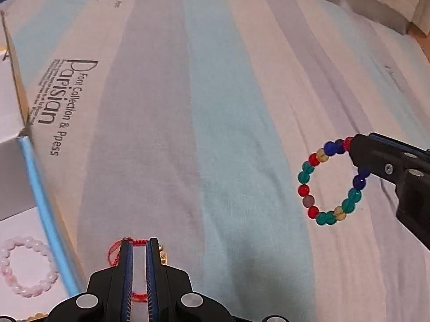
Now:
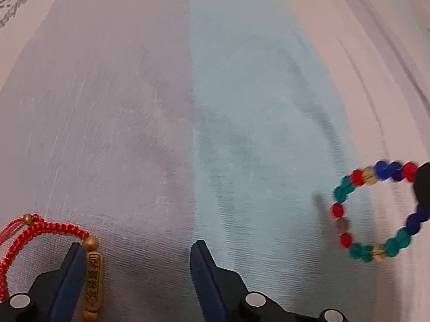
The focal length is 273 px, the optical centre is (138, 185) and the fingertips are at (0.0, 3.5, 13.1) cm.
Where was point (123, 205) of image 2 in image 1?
[170, 233]
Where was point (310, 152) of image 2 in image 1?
[264, 197]
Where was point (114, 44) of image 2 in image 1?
[150, 139]
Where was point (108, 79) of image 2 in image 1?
[151, 163]
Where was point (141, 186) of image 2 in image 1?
[177, 222]
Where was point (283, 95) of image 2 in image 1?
[249, 164]
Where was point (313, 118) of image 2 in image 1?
[267, 175]
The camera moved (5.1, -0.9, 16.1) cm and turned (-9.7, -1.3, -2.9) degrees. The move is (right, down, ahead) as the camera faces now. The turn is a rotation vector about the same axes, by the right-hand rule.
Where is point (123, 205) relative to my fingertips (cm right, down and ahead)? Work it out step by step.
Match in image 1: (170, 233)
Lens distortion: small
Corrected for the turn = (170, 233) rotated by (9.7, 1.3, 2.9) degrees = (174, 188)
Disparity in x = 174 − 123 = 51 px
Pixels from centre = 174 − 138 = 36 px
Depth = (focal length × move right − pixels from centre × move ahead) ÷ disparity = (273 × 5.1 − 36 × 16.1) ÷ 51 = (1392.3 − 579.6) ÷ 51 = 812.7 ÷ 51 = 15.9 cm
Right of the camera = (x − centre x) × depth ÷ focal length = (123 − 138) × 15.9 ÷ 273 = -0.9 cm
Down from the camera = (y − centre y) × depth ÷ focal length = (205 − 185) × 15.9 ÷ 273 = 1.2 cm
Offset = (right, down, depth) − fingertips = (-0.9, 1.2, 15.9) − (0.0, 3.5, 13.1) = (-0.9, -2.3, 2.8) cm
Between the fingers? no
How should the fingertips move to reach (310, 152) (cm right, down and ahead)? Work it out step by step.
Match in image 1: (264, 197)
Lens distortion: too large to triangulate
Estimated depth ≈ 16.6 cm
Right of the camera ≈ 12.2 cm
Down from the camera ≈ -2.4 cm
Offset = (right, down, depth) − fingertips = (12.2, -2.4, 16.6) − (0.0, 3.5, 13.1) = (12.2, -5.9, 3.5) cm
Between the fingers? no
